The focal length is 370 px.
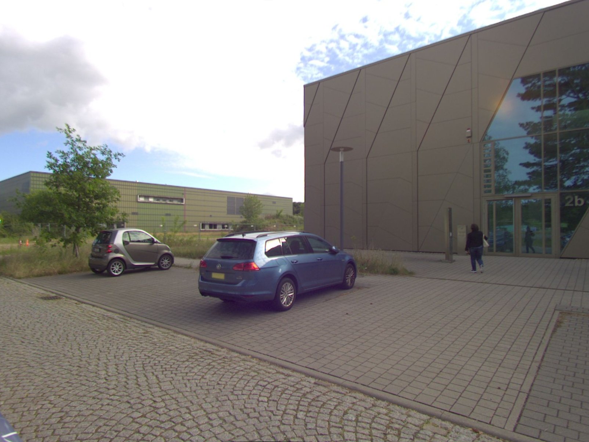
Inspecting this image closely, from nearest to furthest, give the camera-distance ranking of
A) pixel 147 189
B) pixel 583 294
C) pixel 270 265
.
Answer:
pixel 270 265, pixel 583 294, pixel 147 189

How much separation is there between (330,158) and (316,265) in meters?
14.5

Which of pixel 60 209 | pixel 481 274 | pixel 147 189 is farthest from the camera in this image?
pixel 147 189

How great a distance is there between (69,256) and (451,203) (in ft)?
55.1

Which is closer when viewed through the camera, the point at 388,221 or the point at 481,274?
the point at 481,274

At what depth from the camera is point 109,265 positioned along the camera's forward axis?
38.2 feet

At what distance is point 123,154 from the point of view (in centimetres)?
1531

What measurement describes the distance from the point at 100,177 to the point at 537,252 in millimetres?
18615

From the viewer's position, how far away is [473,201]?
55.7 feet

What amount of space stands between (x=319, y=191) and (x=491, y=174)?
8.94 m

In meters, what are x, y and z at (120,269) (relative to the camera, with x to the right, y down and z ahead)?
(-5.79, 1.56, 11.85)

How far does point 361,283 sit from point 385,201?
10.4m

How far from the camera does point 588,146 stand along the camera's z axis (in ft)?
111

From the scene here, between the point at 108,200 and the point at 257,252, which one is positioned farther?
the point at 108,200

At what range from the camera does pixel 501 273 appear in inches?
453

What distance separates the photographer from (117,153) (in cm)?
1511

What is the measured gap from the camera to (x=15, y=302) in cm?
764

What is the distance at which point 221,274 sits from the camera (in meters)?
6.68

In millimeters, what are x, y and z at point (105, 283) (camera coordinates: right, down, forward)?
(-5654, 1812, 10662)

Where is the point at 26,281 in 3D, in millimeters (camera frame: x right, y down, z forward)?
(-8514, 1880, 11152)

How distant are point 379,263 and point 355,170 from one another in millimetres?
9474

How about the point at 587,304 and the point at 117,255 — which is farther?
the point at 117,255

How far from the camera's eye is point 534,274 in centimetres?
1115
